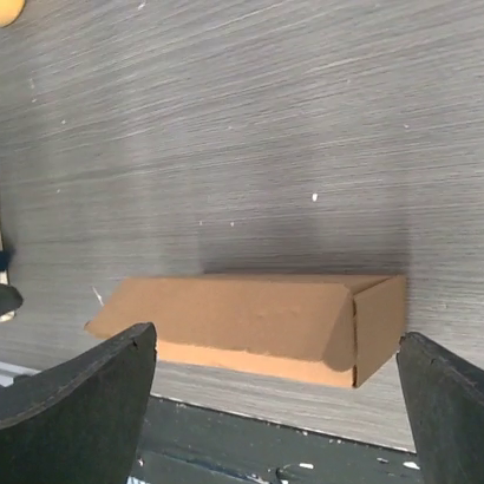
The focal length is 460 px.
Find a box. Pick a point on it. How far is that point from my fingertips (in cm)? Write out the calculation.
Where the fingertips would meet: at (275, 338), depth ≈ 14.9 cm
Box: at (320, 329), depth ≈ 23.3 cm
Ahead = object depth − fingertip depth = 23.3 − 14.9 = 8.4 cm
Right of the fingertips ≈ 2.1 cm
Down from the fingertips ≈ 0.6 cm
Total distance = √(ahead² + right² + down²) = √(8.4² + 2.1² + 0.6²) = 8.7 cm
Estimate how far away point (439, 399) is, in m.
0.11
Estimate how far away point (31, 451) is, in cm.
7.7
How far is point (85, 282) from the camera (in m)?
0.50
